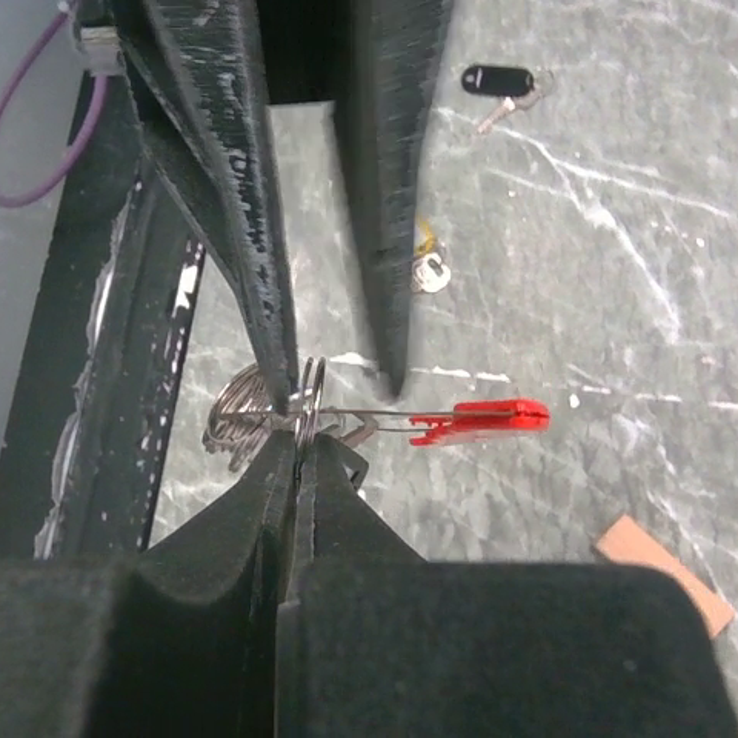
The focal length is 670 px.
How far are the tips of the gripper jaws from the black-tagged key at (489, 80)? 39.6 cm
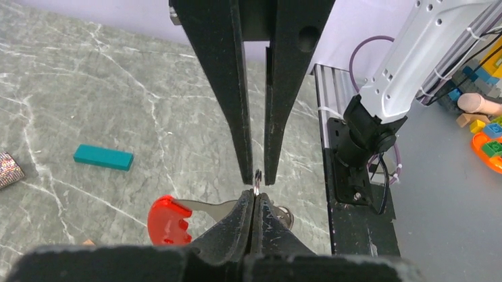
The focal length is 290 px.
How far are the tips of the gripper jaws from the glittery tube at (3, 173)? 39.0 cm
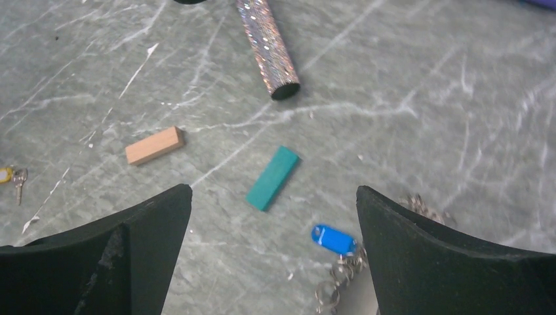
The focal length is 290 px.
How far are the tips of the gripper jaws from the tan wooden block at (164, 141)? 26.0 cm
